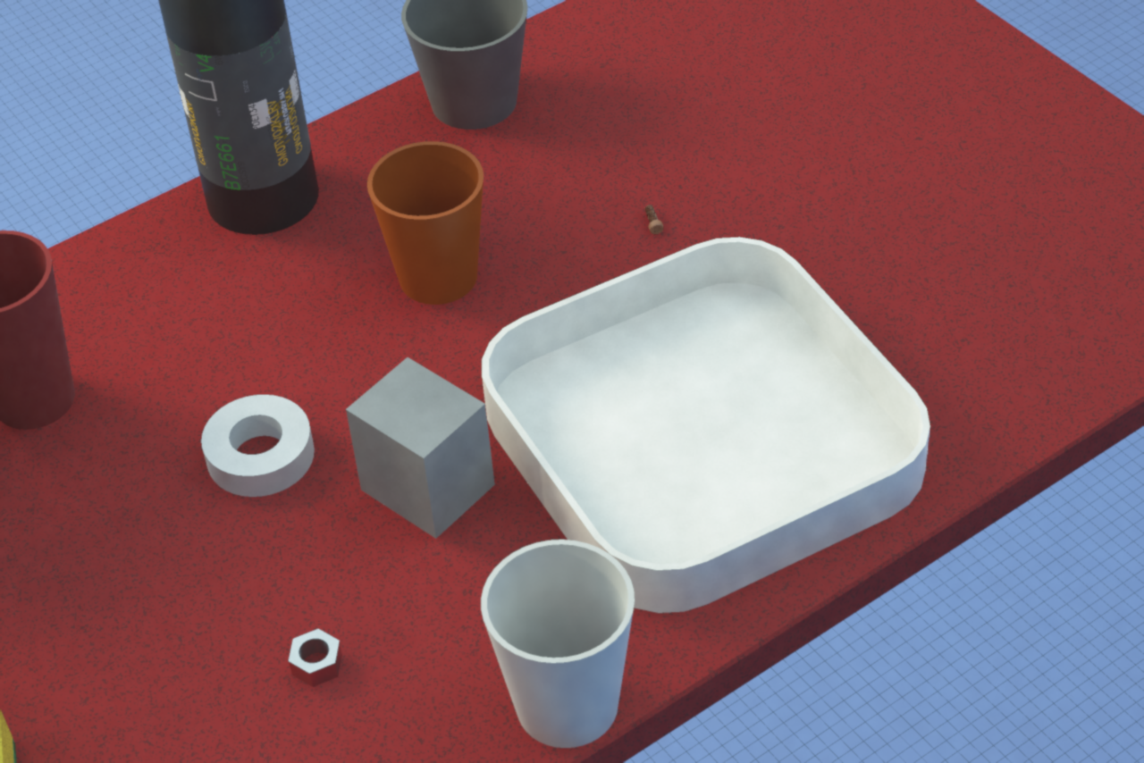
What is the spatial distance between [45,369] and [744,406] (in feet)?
1.377

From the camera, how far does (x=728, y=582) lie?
1198mm

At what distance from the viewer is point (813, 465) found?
1263mm

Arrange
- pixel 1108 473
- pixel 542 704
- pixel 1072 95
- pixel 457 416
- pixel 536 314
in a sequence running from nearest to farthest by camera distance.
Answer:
pixel 542 704
pixel 457 416
pixel 536 314
pixel 1072 95
pixel 1108 473

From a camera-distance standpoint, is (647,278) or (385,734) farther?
(647,278)

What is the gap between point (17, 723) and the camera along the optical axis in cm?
117.1

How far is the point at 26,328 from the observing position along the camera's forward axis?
49.28 inches

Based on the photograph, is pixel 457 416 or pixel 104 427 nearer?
pixel 457 416

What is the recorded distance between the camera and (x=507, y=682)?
111.7 cm

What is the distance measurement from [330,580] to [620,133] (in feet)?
1.368

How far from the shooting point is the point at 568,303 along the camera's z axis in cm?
131.5

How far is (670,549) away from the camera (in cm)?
122.5

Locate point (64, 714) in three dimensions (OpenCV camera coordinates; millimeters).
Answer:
(-276, 181, 1173)

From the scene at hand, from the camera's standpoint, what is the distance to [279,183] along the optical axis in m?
1.403

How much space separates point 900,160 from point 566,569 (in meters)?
0.461

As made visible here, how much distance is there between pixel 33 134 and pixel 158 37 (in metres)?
0.251

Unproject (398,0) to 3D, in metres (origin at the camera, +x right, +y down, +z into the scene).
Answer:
(-0.253, -0.555, 3.130)
